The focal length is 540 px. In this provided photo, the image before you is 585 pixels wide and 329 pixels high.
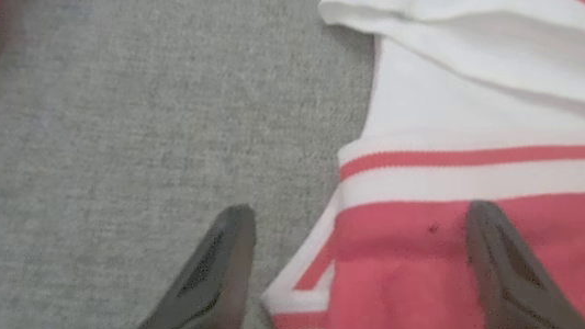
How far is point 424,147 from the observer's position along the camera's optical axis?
12.5 cm

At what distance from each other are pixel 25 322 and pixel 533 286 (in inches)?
3.65

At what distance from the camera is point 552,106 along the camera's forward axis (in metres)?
0.134

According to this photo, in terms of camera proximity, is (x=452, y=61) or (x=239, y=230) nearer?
(x=239, y=230)

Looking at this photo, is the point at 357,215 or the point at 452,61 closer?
the point at 357,215

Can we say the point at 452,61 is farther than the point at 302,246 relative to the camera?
Yes

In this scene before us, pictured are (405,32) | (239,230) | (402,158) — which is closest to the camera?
(239,230)

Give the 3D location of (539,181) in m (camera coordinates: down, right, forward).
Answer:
(0.004, 0.058, 0.119)

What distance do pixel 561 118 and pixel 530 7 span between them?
32mm

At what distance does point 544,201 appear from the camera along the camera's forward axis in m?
0.115

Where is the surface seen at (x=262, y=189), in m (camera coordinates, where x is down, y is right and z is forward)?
(0.006, -0.006, 0.125)

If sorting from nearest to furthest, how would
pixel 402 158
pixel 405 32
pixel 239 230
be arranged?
pixel 239 230
pixel 402 158
pixel 405 32

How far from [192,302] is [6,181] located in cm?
6.3

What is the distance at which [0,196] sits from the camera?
12.0cm

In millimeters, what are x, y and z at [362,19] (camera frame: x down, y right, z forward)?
(-41, 20, 151)

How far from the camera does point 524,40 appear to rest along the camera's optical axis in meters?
0.139

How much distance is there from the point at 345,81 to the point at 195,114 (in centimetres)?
4.0

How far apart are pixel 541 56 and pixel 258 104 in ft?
0.253

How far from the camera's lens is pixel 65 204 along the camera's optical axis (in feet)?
0.393

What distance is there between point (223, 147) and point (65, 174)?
0.035m

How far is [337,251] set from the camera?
0.113m

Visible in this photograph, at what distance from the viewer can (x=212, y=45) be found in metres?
0.148

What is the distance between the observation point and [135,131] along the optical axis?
13.1cm
